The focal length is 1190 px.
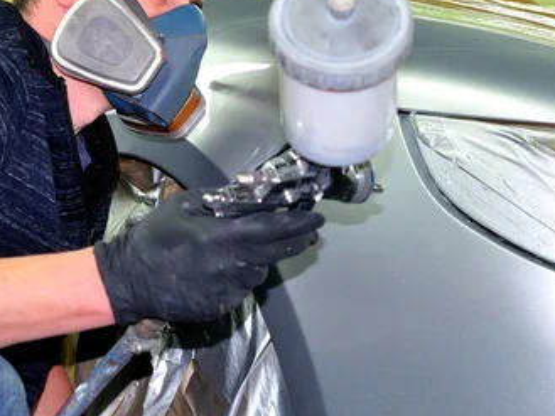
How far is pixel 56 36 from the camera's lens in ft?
4.74

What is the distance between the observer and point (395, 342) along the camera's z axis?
1.42 meters

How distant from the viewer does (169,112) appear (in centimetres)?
153

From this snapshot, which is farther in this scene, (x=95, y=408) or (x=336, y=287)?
(x=95, y=408)

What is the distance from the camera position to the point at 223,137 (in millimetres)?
1535

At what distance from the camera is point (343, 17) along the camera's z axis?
1.07 metres

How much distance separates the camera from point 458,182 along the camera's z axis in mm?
1448

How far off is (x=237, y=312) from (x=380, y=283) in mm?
441

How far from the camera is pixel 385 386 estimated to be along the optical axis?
1426 mm

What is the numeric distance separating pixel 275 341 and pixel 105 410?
2.53 feet

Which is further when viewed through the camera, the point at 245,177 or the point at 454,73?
the point at 454,73

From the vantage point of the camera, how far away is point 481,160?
1463 mm

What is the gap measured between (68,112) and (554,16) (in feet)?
2.41

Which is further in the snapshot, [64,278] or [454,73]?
[454,73]

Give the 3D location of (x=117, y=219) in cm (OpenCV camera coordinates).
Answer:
(-27, 2, 204)

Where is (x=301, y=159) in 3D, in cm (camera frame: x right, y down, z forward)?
(2, -5, 123)

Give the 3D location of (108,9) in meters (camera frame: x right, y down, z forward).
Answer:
(-0.21, -0.25, 1.46)

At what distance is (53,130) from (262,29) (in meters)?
0.33

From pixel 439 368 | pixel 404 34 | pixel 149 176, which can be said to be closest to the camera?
pixel 404 34

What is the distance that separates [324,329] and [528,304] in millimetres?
244

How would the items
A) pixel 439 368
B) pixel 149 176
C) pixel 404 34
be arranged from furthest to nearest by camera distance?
pixel 149 176 → pixel 439 368 → pixel 404 34

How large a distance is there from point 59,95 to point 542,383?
2.25ft

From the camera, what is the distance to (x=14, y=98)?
4.78 feet
